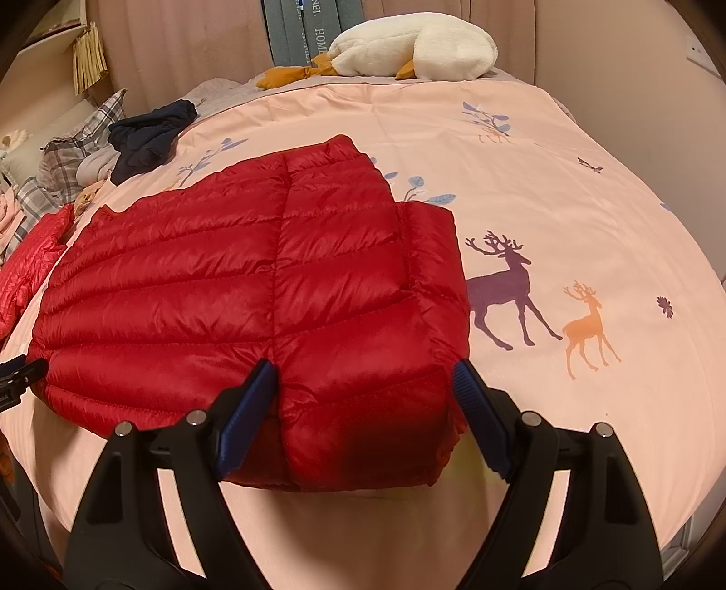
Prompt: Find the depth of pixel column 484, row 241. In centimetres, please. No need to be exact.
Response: 22

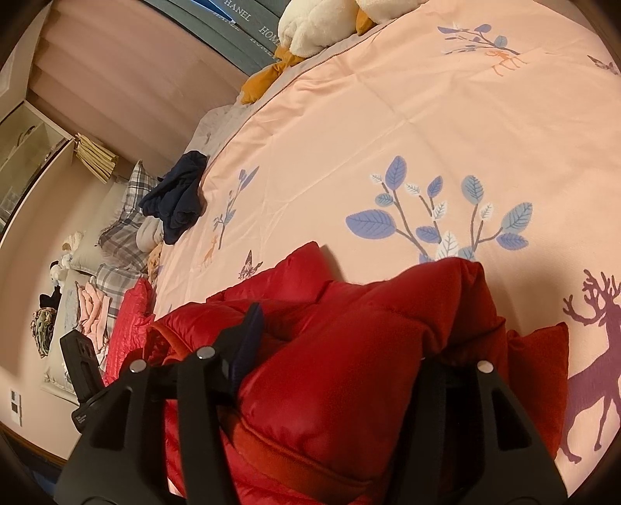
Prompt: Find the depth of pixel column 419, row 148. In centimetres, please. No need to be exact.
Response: 21

